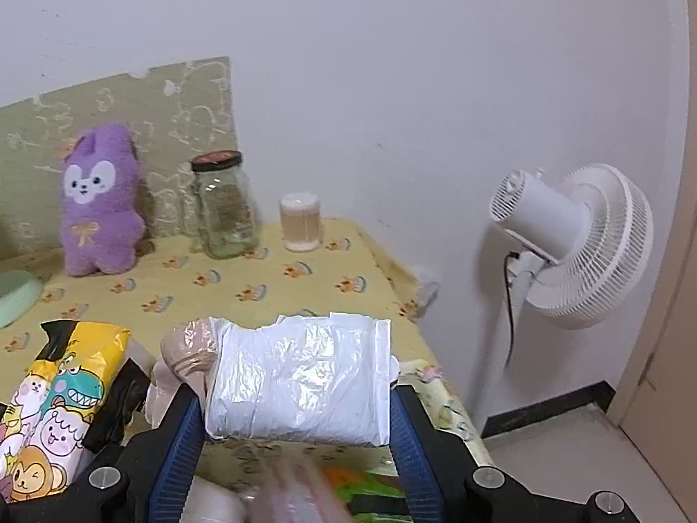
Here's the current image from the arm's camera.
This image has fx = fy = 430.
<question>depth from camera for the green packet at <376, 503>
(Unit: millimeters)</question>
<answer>194</answer>
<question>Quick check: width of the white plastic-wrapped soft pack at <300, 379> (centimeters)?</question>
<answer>3.5</answer>
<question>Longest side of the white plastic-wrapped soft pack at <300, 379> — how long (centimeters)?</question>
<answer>5.1</answer>
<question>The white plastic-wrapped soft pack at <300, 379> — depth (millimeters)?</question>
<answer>113</answer>
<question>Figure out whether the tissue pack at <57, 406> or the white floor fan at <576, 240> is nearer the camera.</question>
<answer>tissue pack</answer>
